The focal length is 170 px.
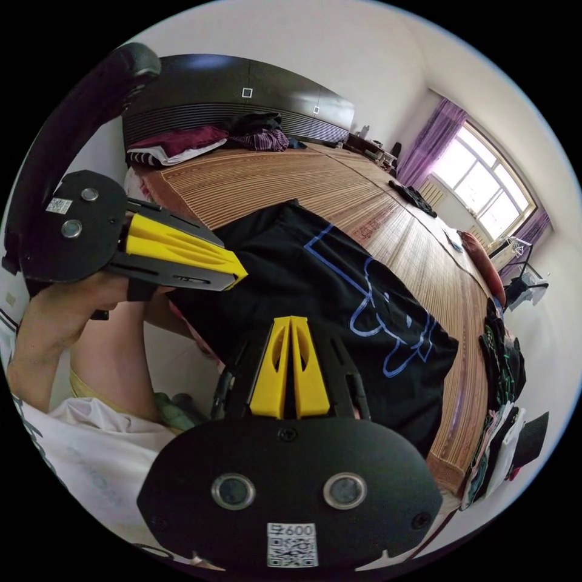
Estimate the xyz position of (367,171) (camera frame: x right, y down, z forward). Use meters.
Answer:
(0.693, -1.097, 1.156)

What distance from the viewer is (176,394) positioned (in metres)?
0.676

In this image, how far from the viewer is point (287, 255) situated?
0.365m

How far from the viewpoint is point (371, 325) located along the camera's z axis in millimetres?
337

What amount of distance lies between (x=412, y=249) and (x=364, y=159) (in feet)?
5.782

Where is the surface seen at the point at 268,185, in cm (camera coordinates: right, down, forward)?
(-7.4, -41.1, 54.8)

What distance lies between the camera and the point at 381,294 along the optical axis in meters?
0.399

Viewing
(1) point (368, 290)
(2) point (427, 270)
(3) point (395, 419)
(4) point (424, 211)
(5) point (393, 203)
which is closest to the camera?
(3) point (395, 419)

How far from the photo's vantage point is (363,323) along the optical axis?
0.333 meters

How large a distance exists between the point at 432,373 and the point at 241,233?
0.603m

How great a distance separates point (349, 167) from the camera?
3.332 ft

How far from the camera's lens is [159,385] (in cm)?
66.6

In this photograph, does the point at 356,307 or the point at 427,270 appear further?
the point at 427,270

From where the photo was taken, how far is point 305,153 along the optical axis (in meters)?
0.898

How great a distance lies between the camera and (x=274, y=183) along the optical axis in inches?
22.26

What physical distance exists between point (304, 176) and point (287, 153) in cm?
34.7

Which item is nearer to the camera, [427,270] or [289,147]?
[427,270]

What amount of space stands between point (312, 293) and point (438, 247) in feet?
3.506

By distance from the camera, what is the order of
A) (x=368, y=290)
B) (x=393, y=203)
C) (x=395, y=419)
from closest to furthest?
(x=395, y=419), (x=368, y=290), (x=393, y=203)

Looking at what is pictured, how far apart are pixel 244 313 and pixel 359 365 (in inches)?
9.32

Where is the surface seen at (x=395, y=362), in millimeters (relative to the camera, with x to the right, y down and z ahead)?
(240, 146, 323)

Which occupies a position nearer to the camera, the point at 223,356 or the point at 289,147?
the point at 223,356

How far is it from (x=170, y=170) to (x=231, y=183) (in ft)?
0.932
